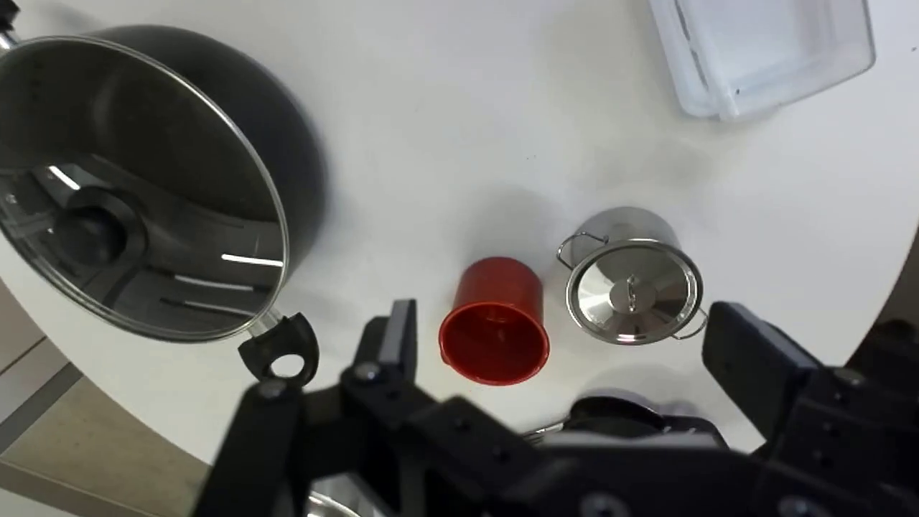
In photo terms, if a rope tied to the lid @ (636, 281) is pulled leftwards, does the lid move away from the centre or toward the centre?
Toward the centre.

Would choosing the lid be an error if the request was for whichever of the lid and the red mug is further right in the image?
No.

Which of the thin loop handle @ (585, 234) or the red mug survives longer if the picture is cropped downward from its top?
The red mug.

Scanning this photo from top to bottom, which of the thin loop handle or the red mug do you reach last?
The red mug.

